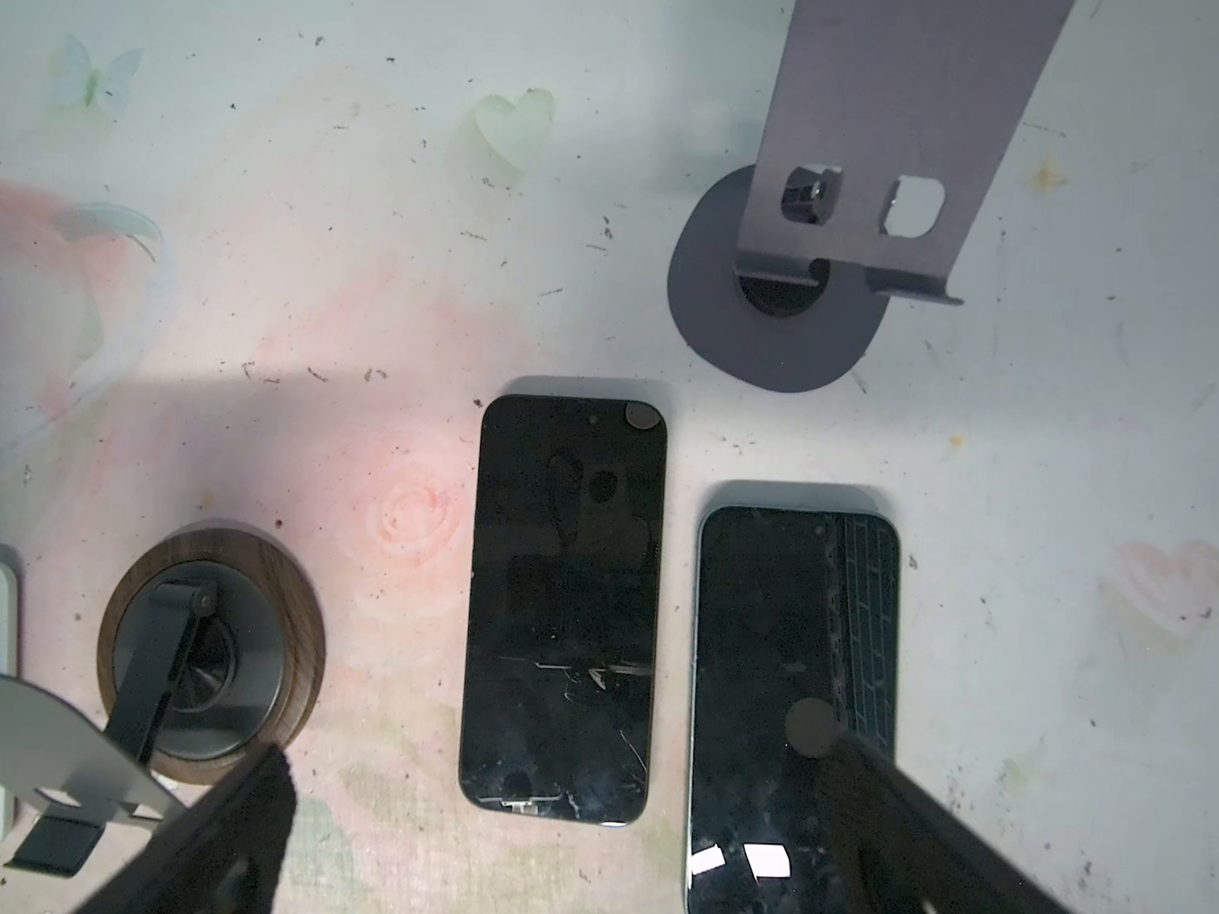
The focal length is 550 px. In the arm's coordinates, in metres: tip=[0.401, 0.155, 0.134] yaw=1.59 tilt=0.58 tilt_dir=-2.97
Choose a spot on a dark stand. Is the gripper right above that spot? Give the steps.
Dark stand: pixel (749, 351)
Going straight down, the gripper lands at: (574, 628)
Error right in the image ≈ 0.068 m
Error up in the image ≈ 0.102 m
Image right, in the arm's axes = (cos(yaw), sin(yaw)) = (cos(1.59), sin(1.59)) = (-0.019, 1.000)
Image up, in the arm's axes = (-sin(yaw), cos(yaw)) = (-1.000, -0.019)
Move = error right * image right + error up * image up = 0.068 * (-0.019, 1.000) + 0.102 * (-1.000, -0.019) = (-0.103, 0.066) m
New position = tip + move = (0.401, 0.155) + (-0.103, 0.066) = (0.298, 0.221) m
Length of the move = sqrt((-0.103)^2 + 0.066^2) = 0.122 m
Lined up (within 0.02 m)? 0.122 >= 0.02, so no
